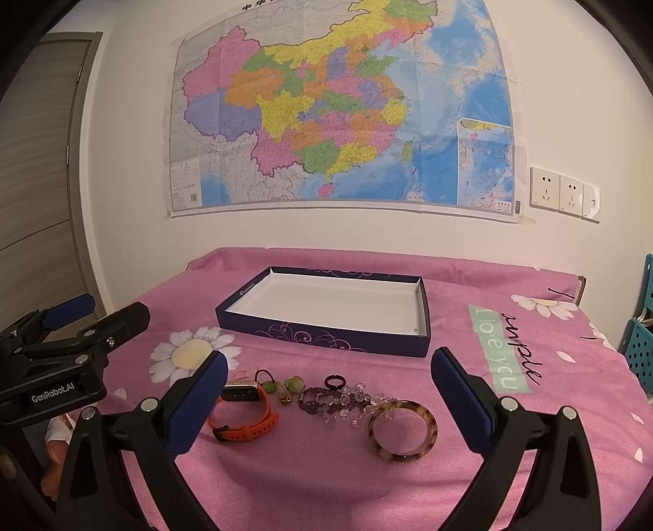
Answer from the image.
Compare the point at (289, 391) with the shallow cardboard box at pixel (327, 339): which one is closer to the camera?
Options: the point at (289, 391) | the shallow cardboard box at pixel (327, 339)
the point at (289, 391)

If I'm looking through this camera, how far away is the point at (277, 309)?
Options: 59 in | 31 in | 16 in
16 in

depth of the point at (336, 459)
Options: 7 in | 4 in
7 in

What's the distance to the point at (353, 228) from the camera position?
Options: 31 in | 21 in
21 in

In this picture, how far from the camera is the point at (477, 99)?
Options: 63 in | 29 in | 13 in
13 in

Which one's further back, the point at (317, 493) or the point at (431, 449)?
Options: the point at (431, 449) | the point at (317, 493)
the point at (431, 449)

